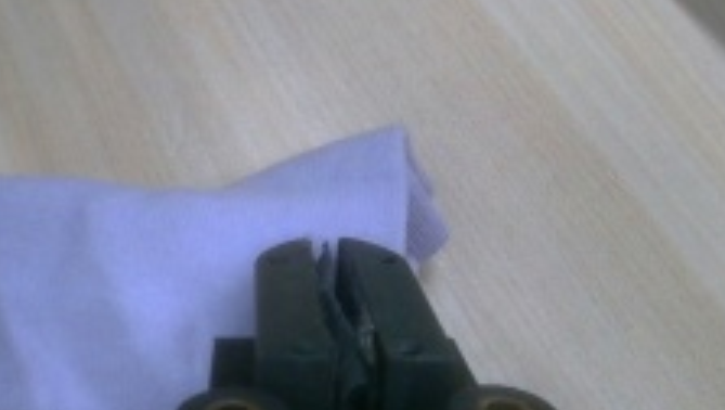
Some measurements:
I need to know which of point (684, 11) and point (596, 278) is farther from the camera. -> Point (684, 11)
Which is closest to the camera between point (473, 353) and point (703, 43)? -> Point (473, 353)
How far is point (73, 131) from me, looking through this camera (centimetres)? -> About 15.0 cm
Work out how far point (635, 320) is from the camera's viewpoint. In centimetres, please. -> About 14.2 cm
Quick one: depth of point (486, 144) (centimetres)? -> About 15.6 cm
